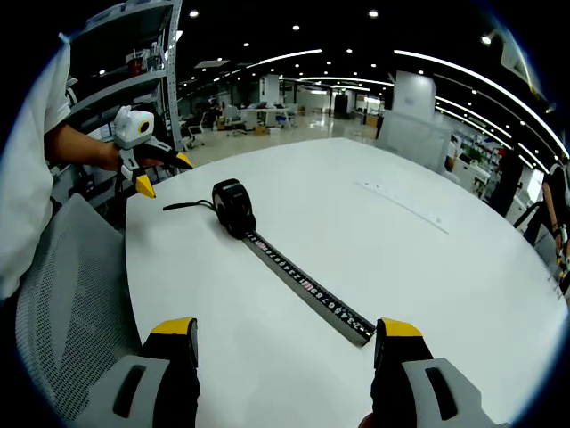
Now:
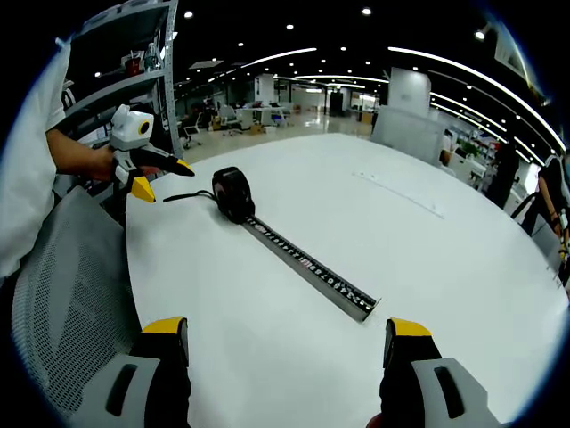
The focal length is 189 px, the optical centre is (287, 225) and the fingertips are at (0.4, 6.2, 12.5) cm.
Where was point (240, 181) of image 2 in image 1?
[241, 195]
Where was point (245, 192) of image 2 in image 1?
[245, 207]
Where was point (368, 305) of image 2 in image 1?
[368, 331]
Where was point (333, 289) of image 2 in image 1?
[333, 314]
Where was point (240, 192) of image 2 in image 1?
[240, 207]
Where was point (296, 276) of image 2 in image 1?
[296, 298]
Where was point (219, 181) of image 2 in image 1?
[219, 194]
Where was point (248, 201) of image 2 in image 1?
[248, 216]
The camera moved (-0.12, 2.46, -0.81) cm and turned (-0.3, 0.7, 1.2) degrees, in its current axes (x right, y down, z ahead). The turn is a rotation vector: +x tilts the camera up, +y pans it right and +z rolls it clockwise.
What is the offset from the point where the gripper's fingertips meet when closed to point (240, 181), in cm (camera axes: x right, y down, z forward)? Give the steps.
Same point in image 1: (241, 195)
Lens distortion: too large to triangulate
Depth ≈ 30.5 cm
Right of the camera ≈ -7.9 cm
Down from the camera ≈ -7.4 cm
Offset = (right, down, depth) − fingertips = (-7.9, -7.4, 30.5) − (0.4, 6.2, 12.5) = (-8.3, -13.6, 18.0) cm
Would closing now pinch that exact spot? no
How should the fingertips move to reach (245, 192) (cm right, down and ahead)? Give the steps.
Same point in image 1: (245, 207)
Lens distortion: small
With the camera's turn undone = (245, 207) rotated by (0.3, -0.7, -1.2) degrees = (242, 207)
Shift in y = 207 − 192 = 15 px
Pixels from centre = 207 − 225 = -18 px
Depth = (focal length × move down − pixels from centre × move ahead) / shift = (189 × 2.46 − (-18) × (-0.81)) / 15 = (464.94 − 14.58) / 15 = 450.36 / 15 = 30.0 cm
Right of the camera ≈ -6.9 cm
Down from the camera ≈ -5.5 cm
Offset = (right, down, depth) − fingertips = (-6.9, -5.5, 30.0) − (0.4, 6.2, 12.5) = (-7.3, -11.7, 17.5) cm
Would closing now pinch that exact spot? no
